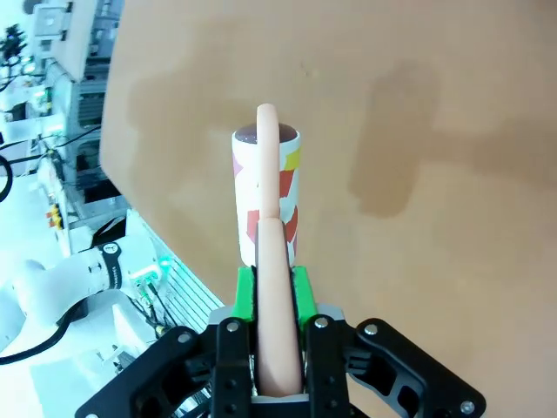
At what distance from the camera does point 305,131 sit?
327 mm

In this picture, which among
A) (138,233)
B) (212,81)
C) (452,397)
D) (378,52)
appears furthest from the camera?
(138,233)

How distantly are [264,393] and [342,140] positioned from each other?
0.257 meters

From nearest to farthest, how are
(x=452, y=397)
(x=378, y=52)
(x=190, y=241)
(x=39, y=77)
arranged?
1. (x=452, y=397)
2. (x=378, y=52)
3. (x=190, y=241)
4. (x=39, y=77)

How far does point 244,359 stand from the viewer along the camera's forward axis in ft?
0.292

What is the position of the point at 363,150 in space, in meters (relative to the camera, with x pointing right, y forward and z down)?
(0.080, 0.289, -0.062)

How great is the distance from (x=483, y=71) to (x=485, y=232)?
13.5cm

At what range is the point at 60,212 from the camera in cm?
158.0

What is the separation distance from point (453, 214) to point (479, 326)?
111 millimetres

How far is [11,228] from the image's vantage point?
2.269 metres

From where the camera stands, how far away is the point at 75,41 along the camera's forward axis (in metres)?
1.231

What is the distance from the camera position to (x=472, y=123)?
0.216 meters

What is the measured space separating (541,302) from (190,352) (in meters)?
0.279

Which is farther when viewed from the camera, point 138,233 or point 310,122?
point 138,233

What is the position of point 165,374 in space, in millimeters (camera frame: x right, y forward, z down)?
(-36, 87, 50)

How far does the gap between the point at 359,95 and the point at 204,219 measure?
300 mm

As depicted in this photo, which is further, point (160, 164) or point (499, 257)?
point (160, 164)

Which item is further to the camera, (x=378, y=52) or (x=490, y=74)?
(x=378, y=52)

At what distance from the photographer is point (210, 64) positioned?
40.3cm

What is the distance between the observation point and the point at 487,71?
19.6 centimetres

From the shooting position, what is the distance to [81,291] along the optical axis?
2.079 feet

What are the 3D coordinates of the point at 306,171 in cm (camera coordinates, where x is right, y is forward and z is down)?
(3.0, 33.7, -4.8)

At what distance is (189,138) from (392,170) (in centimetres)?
31.8
